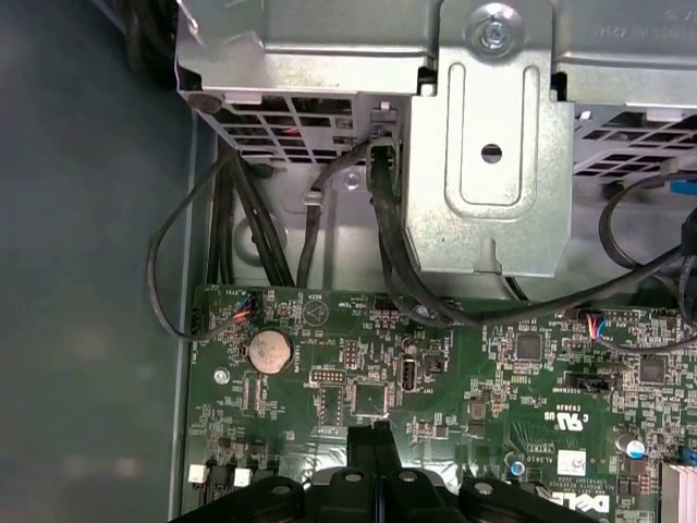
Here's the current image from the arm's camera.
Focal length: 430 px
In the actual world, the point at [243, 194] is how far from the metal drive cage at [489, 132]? 0.132 m
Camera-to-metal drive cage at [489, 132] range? 0.127 m
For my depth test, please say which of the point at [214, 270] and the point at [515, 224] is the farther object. the point at [214, 270]
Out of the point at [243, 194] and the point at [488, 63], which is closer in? the point at [488, 63]
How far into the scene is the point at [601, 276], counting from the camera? 0.217 m
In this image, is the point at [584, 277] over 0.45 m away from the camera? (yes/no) no
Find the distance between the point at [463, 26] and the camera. 0.128 m
